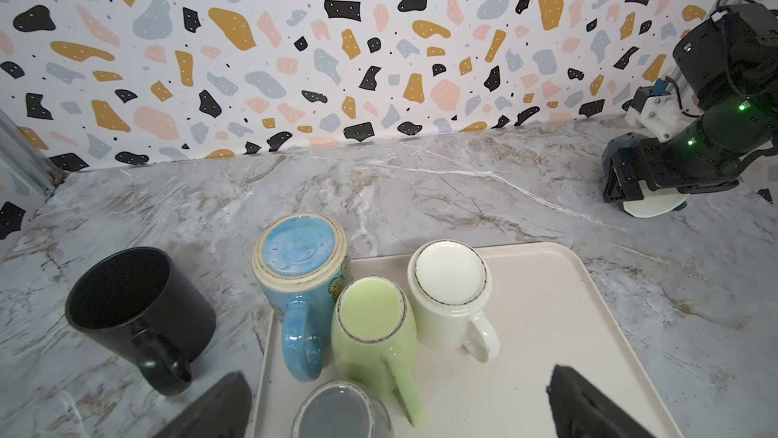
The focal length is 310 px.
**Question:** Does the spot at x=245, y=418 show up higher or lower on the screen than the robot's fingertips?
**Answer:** In the picture, the spot at x=245, y=418 appears lower than the robot's fingertips.

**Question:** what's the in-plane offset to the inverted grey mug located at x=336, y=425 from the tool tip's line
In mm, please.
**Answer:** You'd go 42mm to the left and 116mm down.

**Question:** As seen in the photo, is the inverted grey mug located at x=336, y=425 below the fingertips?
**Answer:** Yes.

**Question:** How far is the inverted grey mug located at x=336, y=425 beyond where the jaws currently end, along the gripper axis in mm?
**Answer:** The inverted grey mug located at x=336, y=425 is 56mm ahead.

